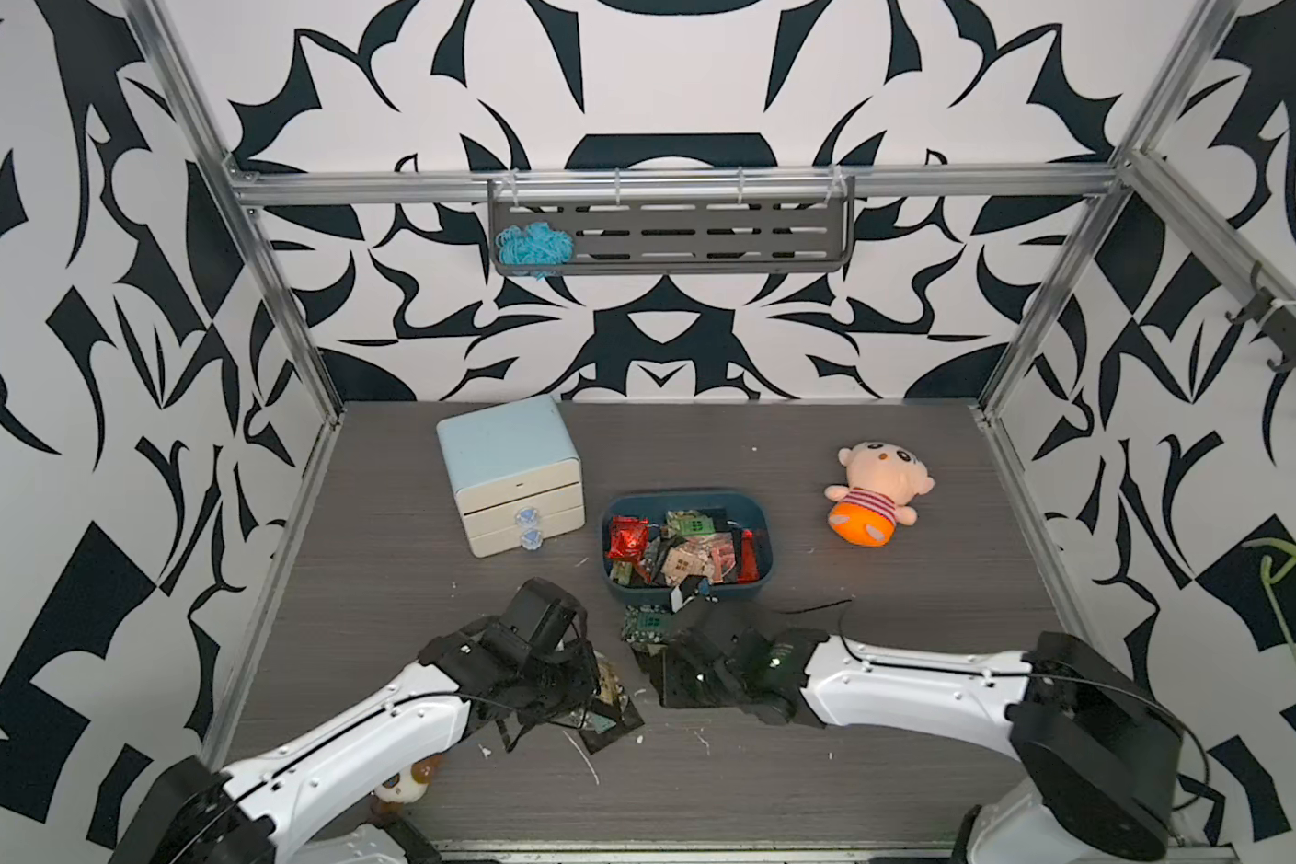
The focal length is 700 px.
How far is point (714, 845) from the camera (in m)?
0.804
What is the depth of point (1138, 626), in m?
0.923
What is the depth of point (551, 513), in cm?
99.4
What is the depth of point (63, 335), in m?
0.680
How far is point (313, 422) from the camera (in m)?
1.247
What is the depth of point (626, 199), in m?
0.946
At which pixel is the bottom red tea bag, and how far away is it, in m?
(748, 574), 0.997 m
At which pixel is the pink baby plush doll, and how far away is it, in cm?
(884, 479), 102.5 cm
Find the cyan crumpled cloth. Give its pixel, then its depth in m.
(533, 248), 0.921 m
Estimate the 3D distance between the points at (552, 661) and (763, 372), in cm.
70.0
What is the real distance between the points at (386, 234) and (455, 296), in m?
0.135
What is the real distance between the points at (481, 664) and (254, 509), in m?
0.617
